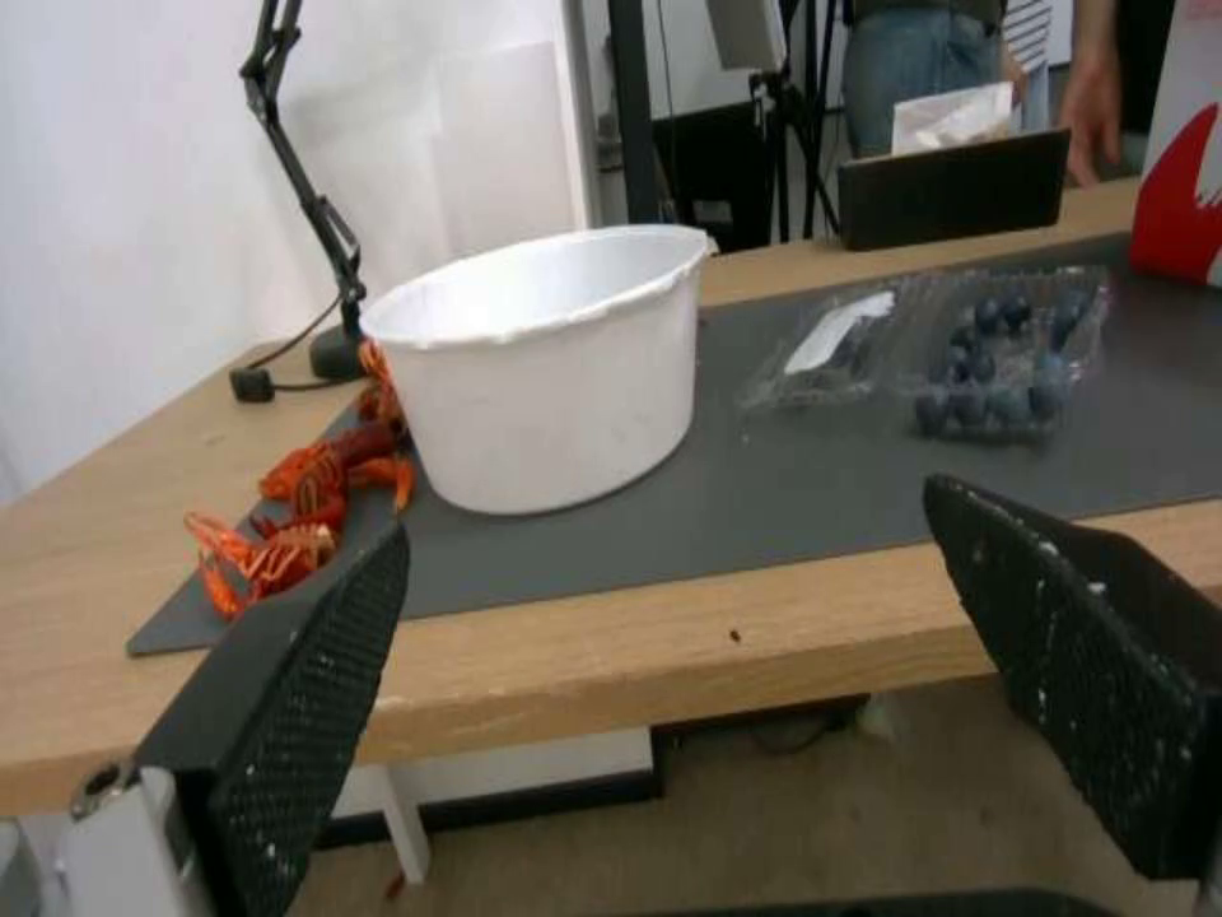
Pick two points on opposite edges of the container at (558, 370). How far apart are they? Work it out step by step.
Physical size ≈ 17.2 cm
Opposite edges: (407, 413), (695, 332)
Size in pixels = √((695 − 407)² + (413 − 332)²) = 299 px
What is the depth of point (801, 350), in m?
0.436
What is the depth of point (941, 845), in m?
0.992
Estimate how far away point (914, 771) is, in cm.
109.5
